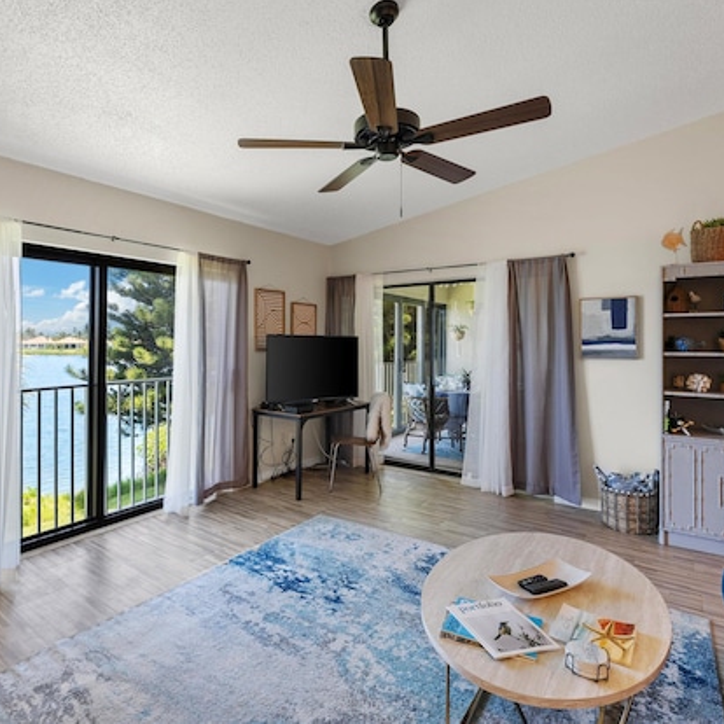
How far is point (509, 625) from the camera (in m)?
1.575
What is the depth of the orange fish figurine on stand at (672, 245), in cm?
345.7
